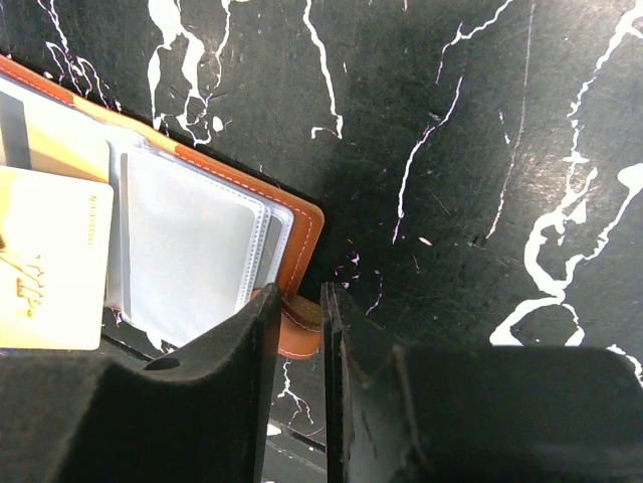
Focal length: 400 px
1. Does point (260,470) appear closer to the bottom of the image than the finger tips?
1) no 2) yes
2) yes
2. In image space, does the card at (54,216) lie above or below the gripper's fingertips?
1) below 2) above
2) above
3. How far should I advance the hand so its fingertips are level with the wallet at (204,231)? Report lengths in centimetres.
1.3 centimetres
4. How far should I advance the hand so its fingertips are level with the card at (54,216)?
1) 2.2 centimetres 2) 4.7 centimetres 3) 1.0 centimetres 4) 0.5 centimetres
1) 2.2 centimetres
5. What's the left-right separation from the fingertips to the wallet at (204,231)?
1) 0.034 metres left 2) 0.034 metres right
1) 0.034 metres left
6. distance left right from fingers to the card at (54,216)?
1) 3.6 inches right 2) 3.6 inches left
2) 3.6 inches left
